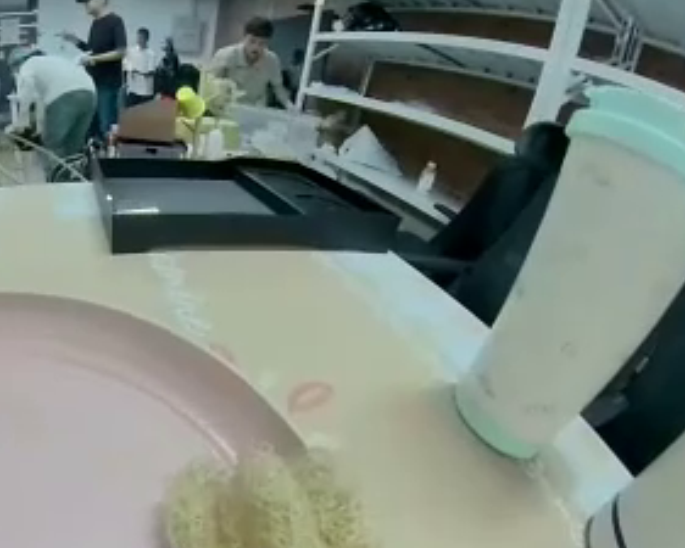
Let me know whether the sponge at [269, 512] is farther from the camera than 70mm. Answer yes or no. yes
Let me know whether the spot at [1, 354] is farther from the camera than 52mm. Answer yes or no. yes
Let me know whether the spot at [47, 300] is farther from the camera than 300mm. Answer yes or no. no
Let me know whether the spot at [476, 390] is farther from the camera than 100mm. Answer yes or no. yes
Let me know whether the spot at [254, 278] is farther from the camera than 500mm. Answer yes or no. no
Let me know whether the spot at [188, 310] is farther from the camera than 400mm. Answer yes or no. no
